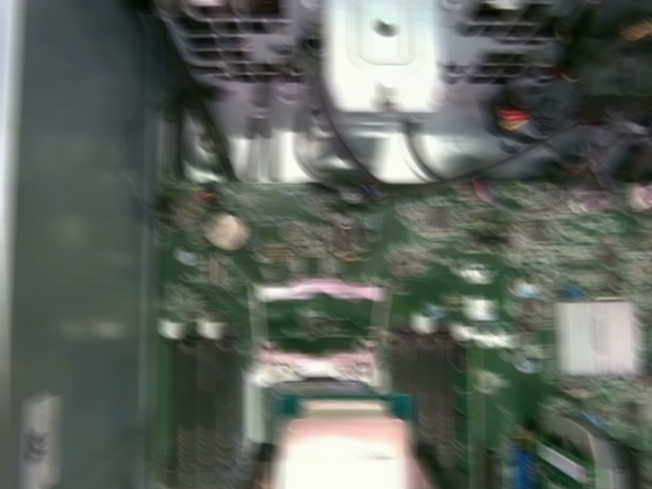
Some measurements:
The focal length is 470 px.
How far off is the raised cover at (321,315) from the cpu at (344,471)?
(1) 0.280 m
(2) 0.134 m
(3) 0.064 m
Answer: 2
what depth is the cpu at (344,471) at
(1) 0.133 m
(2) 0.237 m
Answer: 1
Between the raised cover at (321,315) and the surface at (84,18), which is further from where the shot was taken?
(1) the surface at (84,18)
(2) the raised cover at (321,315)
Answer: 2
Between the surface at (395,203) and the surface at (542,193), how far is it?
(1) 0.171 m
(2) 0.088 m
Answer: 2
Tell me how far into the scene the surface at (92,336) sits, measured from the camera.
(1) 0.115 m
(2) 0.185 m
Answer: 2
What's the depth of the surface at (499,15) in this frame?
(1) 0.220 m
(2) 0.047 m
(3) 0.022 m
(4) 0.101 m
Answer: 1
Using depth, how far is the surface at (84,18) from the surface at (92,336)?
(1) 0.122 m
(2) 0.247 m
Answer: 1
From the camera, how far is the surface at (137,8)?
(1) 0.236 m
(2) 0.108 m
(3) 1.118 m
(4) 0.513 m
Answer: 1
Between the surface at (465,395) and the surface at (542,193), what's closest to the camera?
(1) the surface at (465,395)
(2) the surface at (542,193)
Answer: 1
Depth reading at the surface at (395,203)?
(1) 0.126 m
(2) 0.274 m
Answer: 2
